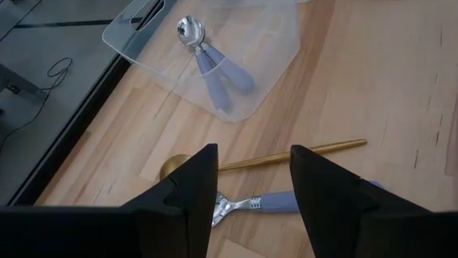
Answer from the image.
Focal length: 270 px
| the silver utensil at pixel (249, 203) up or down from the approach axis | down |
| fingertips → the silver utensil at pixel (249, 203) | 4 inches |
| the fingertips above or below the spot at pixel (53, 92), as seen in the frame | below |
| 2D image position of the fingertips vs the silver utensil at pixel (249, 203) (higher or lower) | higher |
